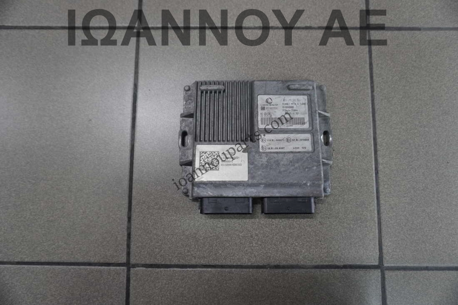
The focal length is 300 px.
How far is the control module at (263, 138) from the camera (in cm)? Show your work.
Endpoints: (178, 143), (331, 143)
Actual size ≈ 20.0 cm
Size in the image = 331 − 178 = 153 px
Distance = focal length × actual size ÷ size in the image = 300 × 20.0 ÷ 153 = 39.2 cm
